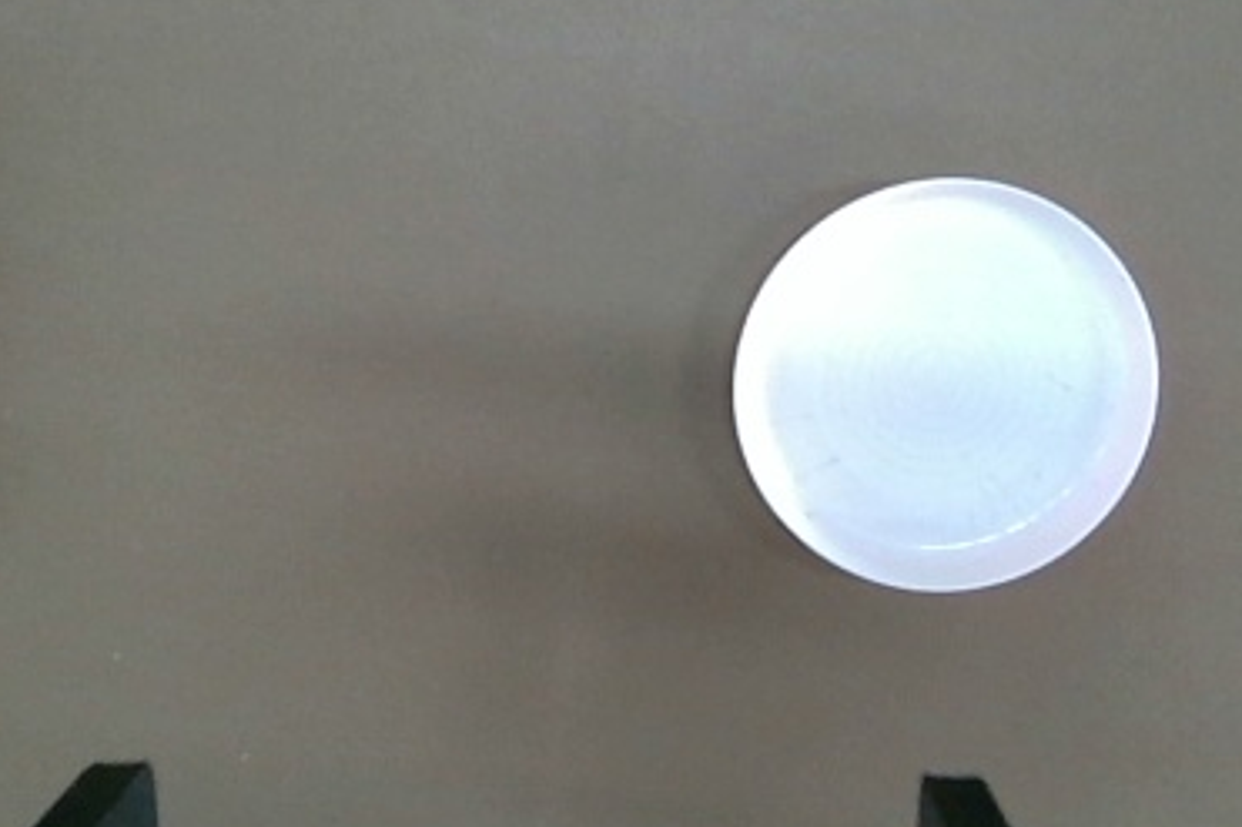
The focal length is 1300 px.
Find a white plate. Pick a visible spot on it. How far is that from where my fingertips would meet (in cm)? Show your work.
Where the fingertips would meet: pixel (549, 805), depth ≈ 16.4 cm
White plate: pixel (942, 393), depth ≈ 57.8 cm
Forward = object depth − fingertip depth = 57.8 − 16.4 = 41.4 cm
Right of the fingertips ≈ 14.8 cm
Down from the fingertips ≈ -3.3 cm
Straight-line distance = √(forward² + right² + down²) = √(41.4² + 14.8² + (-3.3)²) = 44.1 cm
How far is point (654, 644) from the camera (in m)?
0.613
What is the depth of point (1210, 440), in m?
0.585
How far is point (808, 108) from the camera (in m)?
0.569
